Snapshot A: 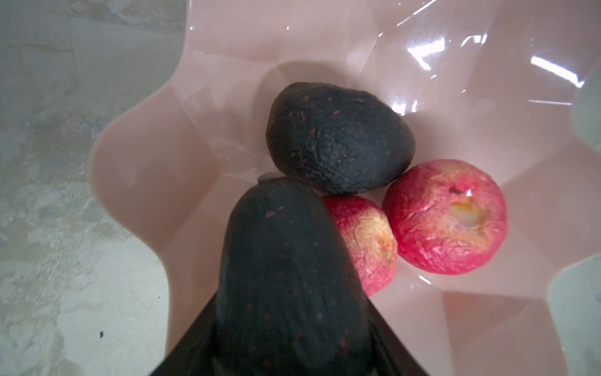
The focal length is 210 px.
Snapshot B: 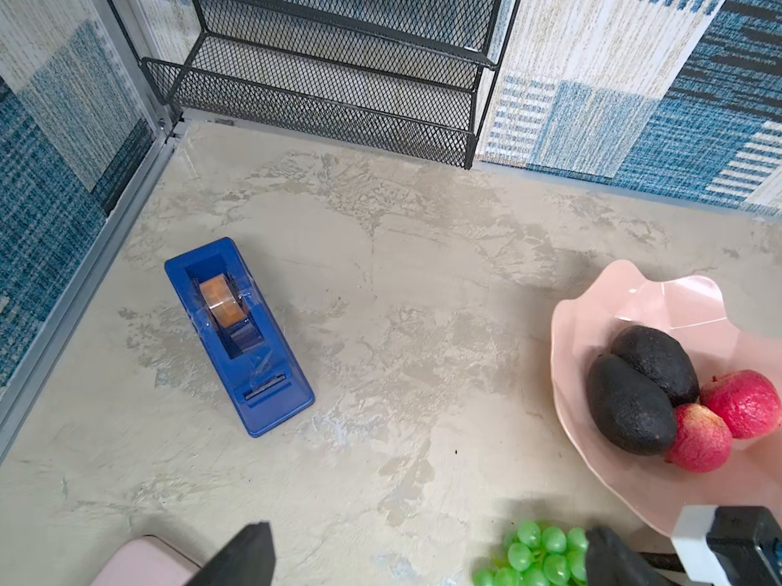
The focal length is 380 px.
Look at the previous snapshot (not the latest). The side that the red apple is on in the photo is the right.
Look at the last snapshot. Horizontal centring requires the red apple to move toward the left.
